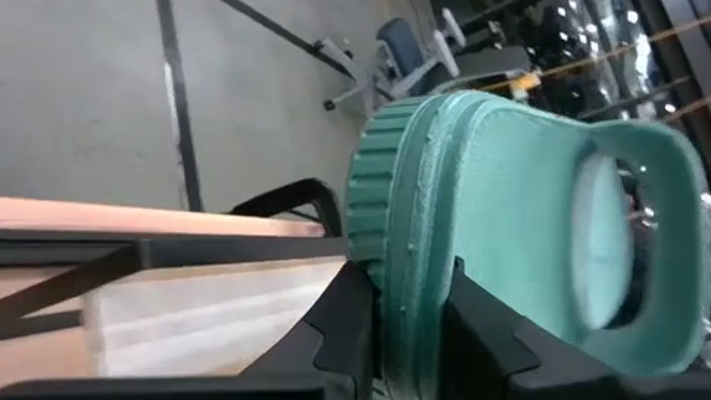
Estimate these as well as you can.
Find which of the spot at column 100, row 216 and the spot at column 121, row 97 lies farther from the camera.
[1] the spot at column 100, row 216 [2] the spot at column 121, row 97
2
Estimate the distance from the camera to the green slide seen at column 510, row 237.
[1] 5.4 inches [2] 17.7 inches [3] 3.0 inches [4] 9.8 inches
1
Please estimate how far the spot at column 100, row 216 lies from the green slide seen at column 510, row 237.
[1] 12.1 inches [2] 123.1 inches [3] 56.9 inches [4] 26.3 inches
1
